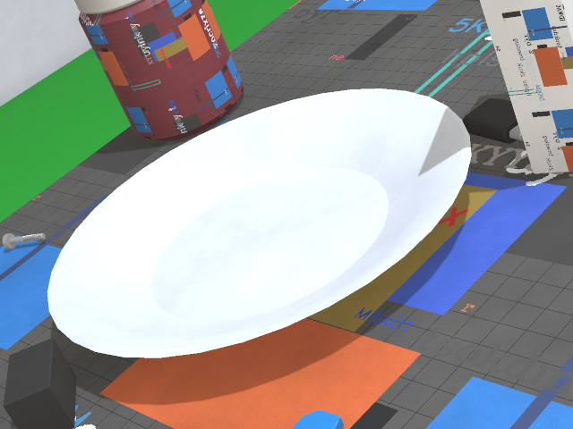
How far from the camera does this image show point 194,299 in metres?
0.569

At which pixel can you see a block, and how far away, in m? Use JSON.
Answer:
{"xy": [40, 388], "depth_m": 0.511}

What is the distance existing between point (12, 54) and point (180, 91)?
251.9 centimetres

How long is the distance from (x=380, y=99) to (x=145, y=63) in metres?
0.165

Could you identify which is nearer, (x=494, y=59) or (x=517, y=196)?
(x=517, y=196)

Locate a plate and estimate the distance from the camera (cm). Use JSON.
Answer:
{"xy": [259, 222], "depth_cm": 61.0}

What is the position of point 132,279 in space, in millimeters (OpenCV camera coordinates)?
(-80, 34, 602)

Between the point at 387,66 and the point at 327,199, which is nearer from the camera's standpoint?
the point at 327,199

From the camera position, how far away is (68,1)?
3199mm

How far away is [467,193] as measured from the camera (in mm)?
566

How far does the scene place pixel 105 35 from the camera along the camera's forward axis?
0.714 meters

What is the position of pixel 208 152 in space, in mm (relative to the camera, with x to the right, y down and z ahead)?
(-46, -36, 671)

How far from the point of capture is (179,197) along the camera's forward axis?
2.147 ft

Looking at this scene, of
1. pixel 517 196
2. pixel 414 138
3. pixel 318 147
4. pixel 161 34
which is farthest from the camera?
pixel 161 34

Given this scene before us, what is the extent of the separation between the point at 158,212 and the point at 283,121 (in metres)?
0.090

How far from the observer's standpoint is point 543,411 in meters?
0.421

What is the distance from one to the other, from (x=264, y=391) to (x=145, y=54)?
11.51 inches

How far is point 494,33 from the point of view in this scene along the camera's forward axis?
520mm

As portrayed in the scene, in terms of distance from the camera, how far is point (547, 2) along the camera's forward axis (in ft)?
1.635
